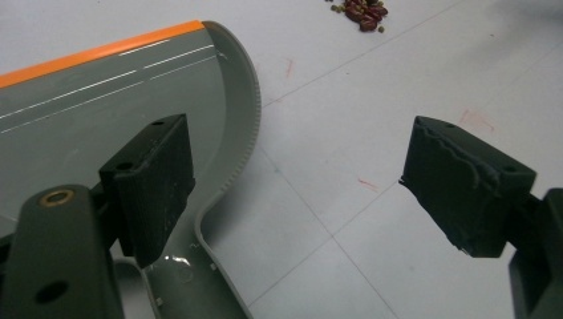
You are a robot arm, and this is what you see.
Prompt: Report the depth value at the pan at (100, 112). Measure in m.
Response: Maybe 0.177 meters.

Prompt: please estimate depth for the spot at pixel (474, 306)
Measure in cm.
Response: That's 15.5 centimeters.

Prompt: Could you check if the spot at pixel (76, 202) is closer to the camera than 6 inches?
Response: Yes.

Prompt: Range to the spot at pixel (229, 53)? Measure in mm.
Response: The depth is 209 millimeters.

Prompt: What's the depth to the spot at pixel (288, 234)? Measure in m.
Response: 0.160 meters, roughly.

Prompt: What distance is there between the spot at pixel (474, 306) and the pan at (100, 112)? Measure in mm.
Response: My estimate is 244 millimeters.

